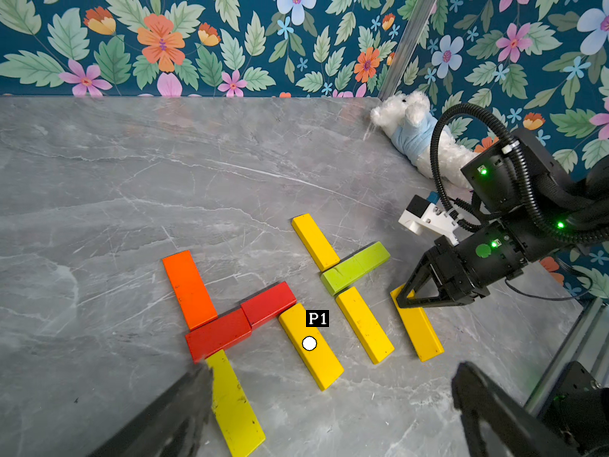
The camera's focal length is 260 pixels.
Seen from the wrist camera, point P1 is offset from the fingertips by three centimetres to the left.
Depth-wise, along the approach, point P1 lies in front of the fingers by fourteen centimetres.
